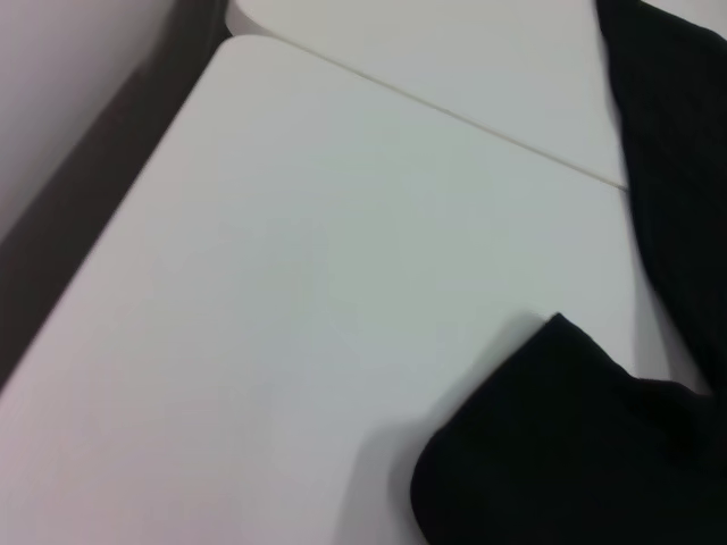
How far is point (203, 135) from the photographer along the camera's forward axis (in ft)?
0.985

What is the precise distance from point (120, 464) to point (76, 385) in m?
0.029

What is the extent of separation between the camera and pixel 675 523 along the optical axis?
0.855 feet

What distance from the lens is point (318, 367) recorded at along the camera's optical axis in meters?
0.248

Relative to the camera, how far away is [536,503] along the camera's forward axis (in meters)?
0.245

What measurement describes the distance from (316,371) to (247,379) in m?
0.026

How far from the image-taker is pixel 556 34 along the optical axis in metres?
0.493

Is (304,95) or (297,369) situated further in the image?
(304,95)

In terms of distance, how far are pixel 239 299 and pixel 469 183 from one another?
15.2cm

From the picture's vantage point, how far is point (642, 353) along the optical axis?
1.040ft

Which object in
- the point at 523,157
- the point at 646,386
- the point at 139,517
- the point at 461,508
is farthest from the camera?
the point at 523,157

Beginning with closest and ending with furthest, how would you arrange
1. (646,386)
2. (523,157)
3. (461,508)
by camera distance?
(461,508) < (646,386) < (523,157)

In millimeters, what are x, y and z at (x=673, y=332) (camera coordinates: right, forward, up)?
(153, 337, -27)

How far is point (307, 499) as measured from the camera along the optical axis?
8.46 inches

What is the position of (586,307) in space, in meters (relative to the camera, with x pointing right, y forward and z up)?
(0.108, 0.326, -0.015)

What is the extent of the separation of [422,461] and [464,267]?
0.104m

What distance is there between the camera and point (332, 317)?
265mm

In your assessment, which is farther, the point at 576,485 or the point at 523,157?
the point at 523,157

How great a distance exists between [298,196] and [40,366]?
12.8 cm

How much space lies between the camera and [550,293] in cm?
32.3

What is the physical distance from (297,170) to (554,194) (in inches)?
5.86

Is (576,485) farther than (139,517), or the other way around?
(576,485)

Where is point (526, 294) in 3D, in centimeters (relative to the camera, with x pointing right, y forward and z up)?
(7.8, 31.6, -0.8)
